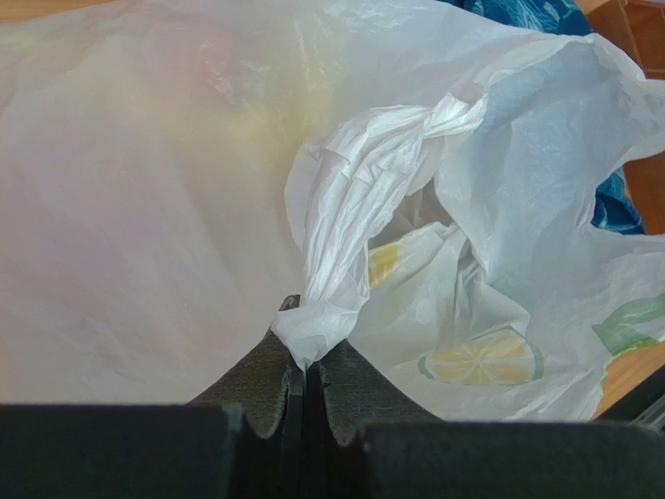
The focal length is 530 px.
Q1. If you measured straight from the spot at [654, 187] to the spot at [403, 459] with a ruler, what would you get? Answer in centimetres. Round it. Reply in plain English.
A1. Straight-line distance, the spot at [654, 187] to the spot at [403, 459]: 65 cm.

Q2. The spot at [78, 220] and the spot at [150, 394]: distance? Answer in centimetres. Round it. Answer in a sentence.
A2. The straight-line distance between the spot at [78, 220] and the spot at [150, 394] is 9 cm.

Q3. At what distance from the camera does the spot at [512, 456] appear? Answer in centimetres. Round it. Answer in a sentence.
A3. The range from the camera to the spot at [512, 456] is 3 cm.

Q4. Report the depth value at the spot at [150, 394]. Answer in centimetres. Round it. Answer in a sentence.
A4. The spot at [150, 394] appears at a camera distance of 25 cm.

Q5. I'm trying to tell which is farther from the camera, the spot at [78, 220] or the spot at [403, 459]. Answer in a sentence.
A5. Of the two, the spot at [78, 220] and the spot at [403, 459], the farther is the spot at [78, 220].

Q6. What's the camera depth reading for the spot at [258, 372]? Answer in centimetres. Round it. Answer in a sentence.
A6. Relative to the camera, the spot at [258, 372] sits at a depth of 9 cm.

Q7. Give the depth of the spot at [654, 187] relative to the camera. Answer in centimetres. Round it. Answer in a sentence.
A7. The distance from the camera to the spot at [654, 187] comes out to 58 cm.

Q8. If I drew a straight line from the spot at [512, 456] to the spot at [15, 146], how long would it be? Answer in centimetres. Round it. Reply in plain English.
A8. Straight-line distance, the spot at [512, 456] to the spot at [15, 146]: 27 cm.

